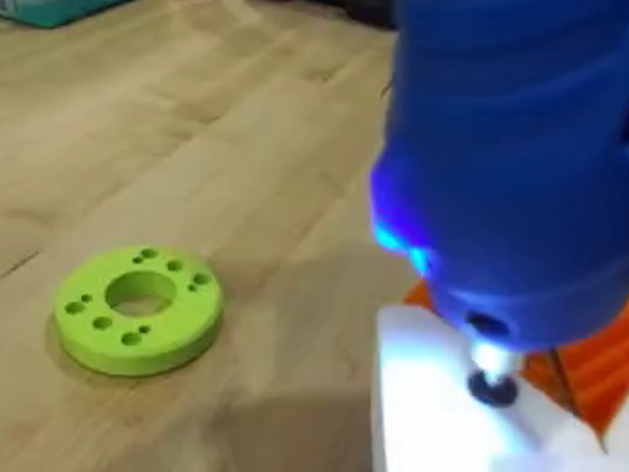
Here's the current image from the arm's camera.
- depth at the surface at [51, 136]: 52 cm.
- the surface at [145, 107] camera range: 58 cm.
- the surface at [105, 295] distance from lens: 37 cm.
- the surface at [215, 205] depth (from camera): 47 cm.
